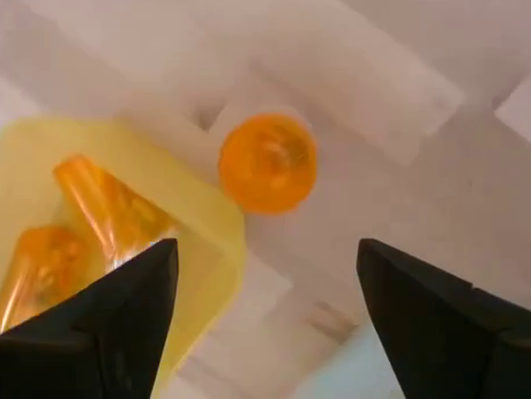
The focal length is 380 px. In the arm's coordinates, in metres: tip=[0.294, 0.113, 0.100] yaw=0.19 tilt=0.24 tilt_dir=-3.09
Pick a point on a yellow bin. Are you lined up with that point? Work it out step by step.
Yellow bin: at (20, 198)
Spot straight below the gripper: (304, 169)
Gap right in the picture ≈ -0.145 m
Gap up in the picture ≈ -0.015 m
Picture right, in the arm's axes = (cos(yaw), sin(yaw)) = (cos(0.19), sin(0.19)) = (0.982, 0.189)
Picture up, in the arm's axes = (-sin(yaw), cos(yaw)) = (-0.189, 0.982)
Move = gap right · picture right + gap up · picture up = -0.145 · (0.982, 0.189) + (-0.015) · (-0.189, 0.982) = (-0.140, -0.042) m
Target = tip + move = (0.294, 0.113) + (-0.140, -0.042) = (0.154, 0.071) m
Length of the move = √((-0.140)² + (-0.042)²) = 0.146 m
Lined up (within 0.02 m)? 0.146 ≥ 0.02, so no
